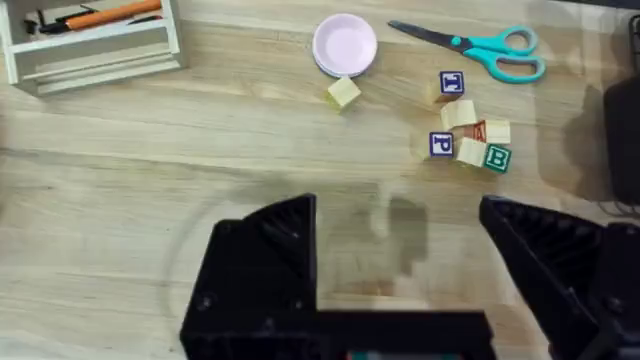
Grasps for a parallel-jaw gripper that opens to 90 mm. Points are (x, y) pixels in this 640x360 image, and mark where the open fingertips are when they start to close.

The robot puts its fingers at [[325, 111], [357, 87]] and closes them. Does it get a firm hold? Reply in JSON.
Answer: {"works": true}

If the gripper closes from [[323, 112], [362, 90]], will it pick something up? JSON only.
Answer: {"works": true}

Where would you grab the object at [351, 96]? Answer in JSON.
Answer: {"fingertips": [[318, 112], [363, 85]]}

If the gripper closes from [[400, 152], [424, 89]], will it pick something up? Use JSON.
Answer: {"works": false, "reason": "misses"}

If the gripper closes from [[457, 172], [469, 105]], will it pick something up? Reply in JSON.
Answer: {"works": true}

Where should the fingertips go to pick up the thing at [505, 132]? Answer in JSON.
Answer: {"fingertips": [[465, 178], [479, 116]]}

